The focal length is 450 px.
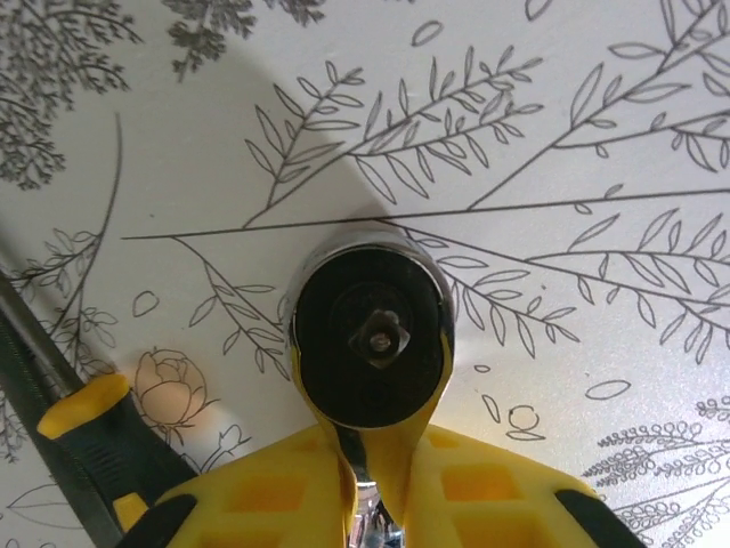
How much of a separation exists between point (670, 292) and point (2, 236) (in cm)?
12.5

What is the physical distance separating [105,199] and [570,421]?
9.9 cm

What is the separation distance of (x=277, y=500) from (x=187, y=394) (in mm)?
35

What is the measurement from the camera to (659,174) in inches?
2.80

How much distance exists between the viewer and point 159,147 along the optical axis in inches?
3.07

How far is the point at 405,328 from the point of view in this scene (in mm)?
68

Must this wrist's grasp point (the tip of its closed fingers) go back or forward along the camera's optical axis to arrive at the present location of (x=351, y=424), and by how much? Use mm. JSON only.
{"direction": "back", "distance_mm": 23}

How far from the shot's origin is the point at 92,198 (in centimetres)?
8.2

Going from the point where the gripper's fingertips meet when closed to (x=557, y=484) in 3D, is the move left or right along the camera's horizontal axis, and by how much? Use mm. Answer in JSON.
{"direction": "right", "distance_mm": 26}

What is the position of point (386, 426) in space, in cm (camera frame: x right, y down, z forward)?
(0.3, 2.4, 7.0)

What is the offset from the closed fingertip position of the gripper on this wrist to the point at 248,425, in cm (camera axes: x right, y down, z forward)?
(-2.7, -0.3, 0.2)

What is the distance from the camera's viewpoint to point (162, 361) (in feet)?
0.301

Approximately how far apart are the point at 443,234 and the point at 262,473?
4.9 cm

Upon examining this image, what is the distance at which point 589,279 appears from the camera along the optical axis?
3.06 inches

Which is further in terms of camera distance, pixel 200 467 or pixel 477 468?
pixel 200 467

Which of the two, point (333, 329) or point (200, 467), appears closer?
point (333, 329)

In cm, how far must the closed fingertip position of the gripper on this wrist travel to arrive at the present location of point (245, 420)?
2.8

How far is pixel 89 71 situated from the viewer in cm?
7.5

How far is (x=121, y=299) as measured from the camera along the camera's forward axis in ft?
0.290

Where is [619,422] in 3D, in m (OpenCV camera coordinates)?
(0.049, 0.029, 0.086)

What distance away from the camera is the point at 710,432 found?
8.4 centimetres

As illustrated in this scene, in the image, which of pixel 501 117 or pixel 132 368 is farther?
pixel 132 368

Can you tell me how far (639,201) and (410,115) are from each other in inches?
1.59

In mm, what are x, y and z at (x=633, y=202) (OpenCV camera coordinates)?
(44, -12, 73)

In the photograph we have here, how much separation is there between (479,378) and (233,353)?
0.161ft
